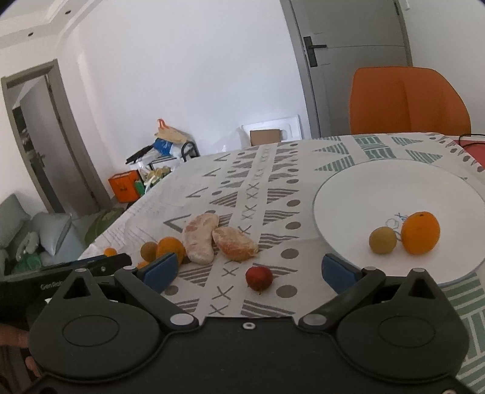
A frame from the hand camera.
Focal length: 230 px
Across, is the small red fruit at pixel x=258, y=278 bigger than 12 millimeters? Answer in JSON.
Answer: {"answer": true}
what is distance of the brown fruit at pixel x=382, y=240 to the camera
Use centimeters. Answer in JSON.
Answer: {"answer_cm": 18.2}
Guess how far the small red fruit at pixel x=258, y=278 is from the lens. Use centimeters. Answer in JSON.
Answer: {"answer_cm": 19.6}
